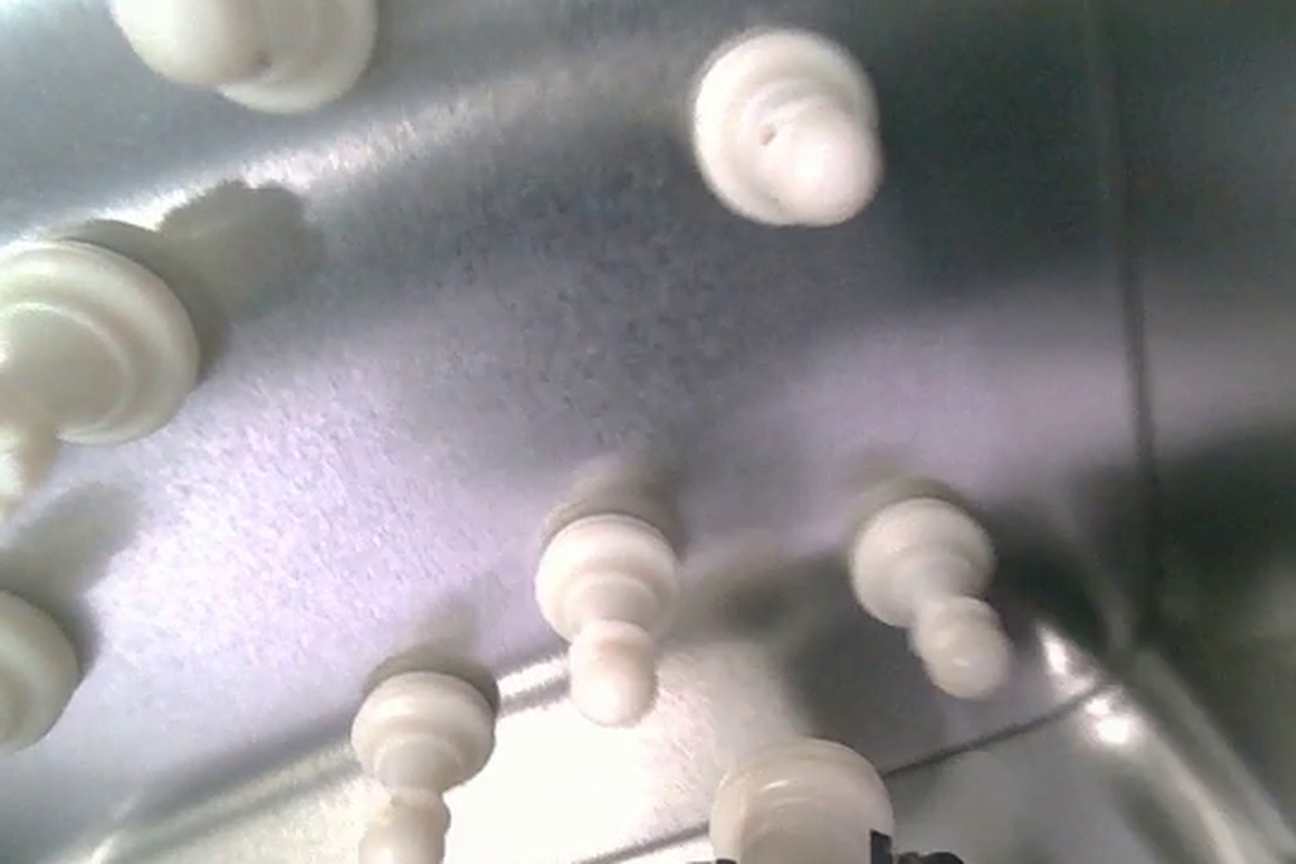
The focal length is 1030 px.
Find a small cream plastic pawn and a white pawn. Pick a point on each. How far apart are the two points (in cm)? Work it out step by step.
Small cream plastic pawn: at (920, 554), depth ≈ 11.1 cm
White pawn: at (421, 738), depth ≈ 11.2 cm
Offset in the image plane ≈ 5.8 cm
Depth offset = 11.2 − 11.1 = 0.1 cm
Total distance = √(offset in the image plane² + depth offset²) = √(5.8² + 0.1²) = 5.8 cm
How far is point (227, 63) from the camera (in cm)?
7.6
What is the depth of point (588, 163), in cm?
9.0
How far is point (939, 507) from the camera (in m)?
0.112
